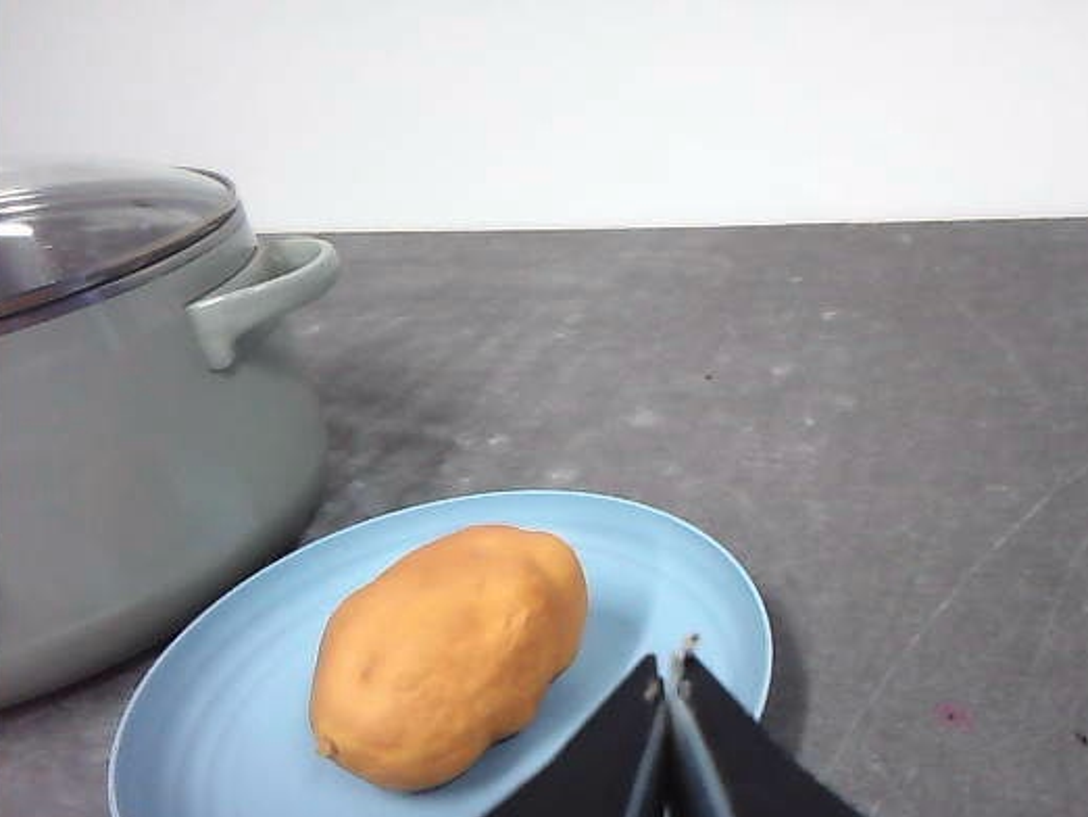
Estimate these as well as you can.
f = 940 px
**Question:** Check whether the width of the potato near <447, 653> is under 0.03 metres.
**Answer:** No

**Question:** Is the potato near <447, 653> nearer the camera than the steamer near <113, 503>, or is it the reverse?
**Answer:** The potato

**Question:** How much distance separates the camera from the plate near <215, 730> (metres)?
**Answer:** 0.303 metres

**Question:** Now find how far the plate near <215, 730> is from the potato near <447, 653>. [metres]
**Answer:** 0.098 metres

**Question:** What's the overall length of the potato near <447, 653> (metres)?
**Answer:** 0.094 metres

